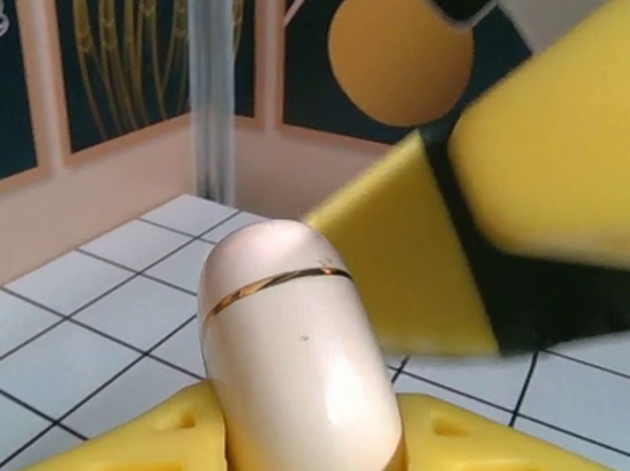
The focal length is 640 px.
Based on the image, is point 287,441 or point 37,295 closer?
point 287,441

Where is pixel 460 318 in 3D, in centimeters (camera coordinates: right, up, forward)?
(3.1, -1.8, 13.9)

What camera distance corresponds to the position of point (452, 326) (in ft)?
0.461

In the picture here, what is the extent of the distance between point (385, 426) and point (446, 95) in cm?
68.4

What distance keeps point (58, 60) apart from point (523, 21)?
1.899 ft

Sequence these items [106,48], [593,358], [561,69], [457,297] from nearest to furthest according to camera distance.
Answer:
[561,69] < [457,297] < [593,358] < [106,48]

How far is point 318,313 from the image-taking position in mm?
78

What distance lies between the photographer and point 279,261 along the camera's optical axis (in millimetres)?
81

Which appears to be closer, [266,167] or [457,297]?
[457,297]

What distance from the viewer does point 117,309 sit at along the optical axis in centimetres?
62.3

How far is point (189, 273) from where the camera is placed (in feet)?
2.270

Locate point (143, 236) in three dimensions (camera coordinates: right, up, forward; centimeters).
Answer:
(-20.7, 0.0, 76.3)

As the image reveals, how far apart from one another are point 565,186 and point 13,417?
0.514m

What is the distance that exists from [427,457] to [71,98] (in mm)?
675

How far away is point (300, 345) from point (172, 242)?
2.280ft

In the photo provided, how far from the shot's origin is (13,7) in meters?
0.575

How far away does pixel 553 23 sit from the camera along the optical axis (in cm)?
16.2

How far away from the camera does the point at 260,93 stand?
833 millimetres

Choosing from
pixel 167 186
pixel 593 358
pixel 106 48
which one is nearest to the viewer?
pixel 593 358

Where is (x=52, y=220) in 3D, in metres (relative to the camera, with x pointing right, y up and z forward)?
(-0.287, 0.017, 0.685)

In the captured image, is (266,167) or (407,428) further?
(266,167)

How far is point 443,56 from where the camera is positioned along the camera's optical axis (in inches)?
27.71

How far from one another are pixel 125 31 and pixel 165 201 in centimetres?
23.7
